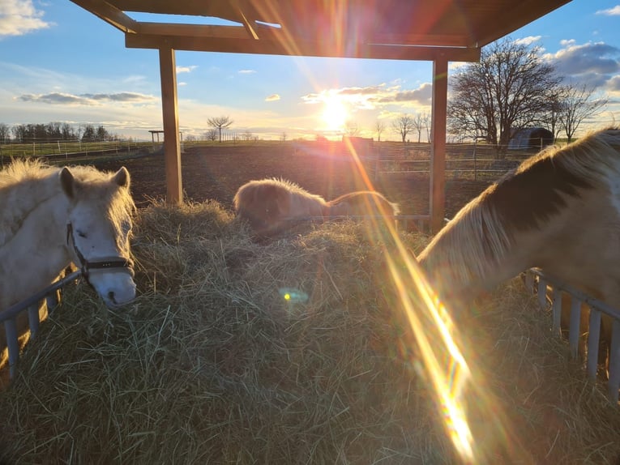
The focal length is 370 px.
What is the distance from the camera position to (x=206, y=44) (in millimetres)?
3962

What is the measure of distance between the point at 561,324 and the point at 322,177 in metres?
13.1

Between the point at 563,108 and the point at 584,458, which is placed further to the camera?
the point at 563,108

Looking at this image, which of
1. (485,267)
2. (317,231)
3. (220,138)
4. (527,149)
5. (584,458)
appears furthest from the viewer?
(220,138)

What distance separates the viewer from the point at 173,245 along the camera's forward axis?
2714 mm

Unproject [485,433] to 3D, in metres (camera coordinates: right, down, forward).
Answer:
(0.78, 0.90, 1.65)

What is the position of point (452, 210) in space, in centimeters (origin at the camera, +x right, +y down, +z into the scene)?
(353, -55, 918)

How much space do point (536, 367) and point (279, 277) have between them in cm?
142

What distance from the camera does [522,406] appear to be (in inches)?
69.1

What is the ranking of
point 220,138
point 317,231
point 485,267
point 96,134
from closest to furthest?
point 485,267 < point 317,231 < point 96,134 < point 220,138

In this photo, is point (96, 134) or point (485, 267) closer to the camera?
point (485, 267)

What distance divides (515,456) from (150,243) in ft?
8.19

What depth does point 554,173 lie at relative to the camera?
2049 millimetres

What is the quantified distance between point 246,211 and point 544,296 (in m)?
3.07

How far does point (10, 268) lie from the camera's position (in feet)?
6.71

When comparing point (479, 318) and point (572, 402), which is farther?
point (479, 318)

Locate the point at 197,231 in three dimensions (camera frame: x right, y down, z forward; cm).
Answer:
(-101, -1, 331)

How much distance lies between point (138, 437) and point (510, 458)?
1614 millimetres

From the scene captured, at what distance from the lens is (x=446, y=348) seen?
72.8 inches

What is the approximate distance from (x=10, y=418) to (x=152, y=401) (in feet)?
2.24

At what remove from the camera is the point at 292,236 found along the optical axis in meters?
3.28

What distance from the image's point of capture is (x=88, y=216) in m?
1.97

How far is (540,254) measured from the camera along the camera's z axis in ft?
6.92
